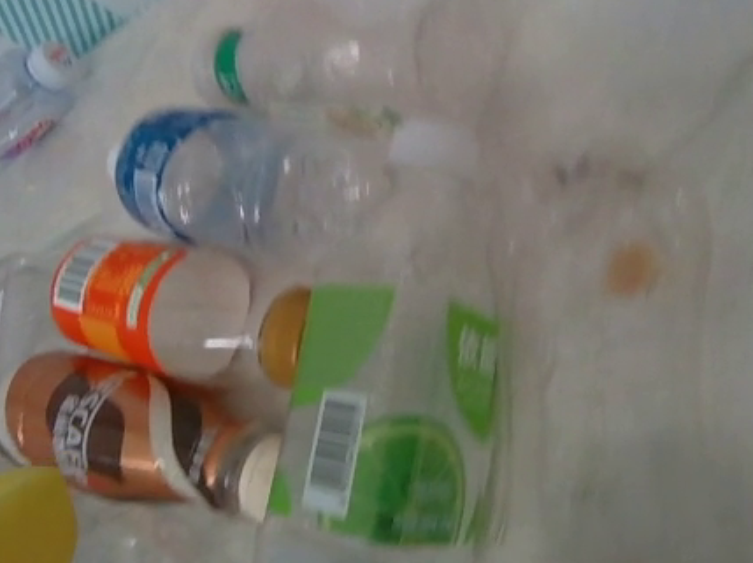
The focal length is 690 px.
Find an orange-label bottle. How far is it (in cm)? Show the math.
Location: (104, 285)
Opposite edges: (102, 351), (123, 243)
Size in pixels = √((123 - 102)² + (351 - 243)²) = 110 px
Real size ≈ 4.9 cm
Distance from the camera = focal length × real size / size in pixels = 690 × 4.9 / 110 = 30.7 cm
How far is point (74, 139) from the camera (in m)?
0.50
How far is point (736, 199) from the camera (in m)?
0.21
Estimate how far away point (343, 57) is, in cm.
27.6
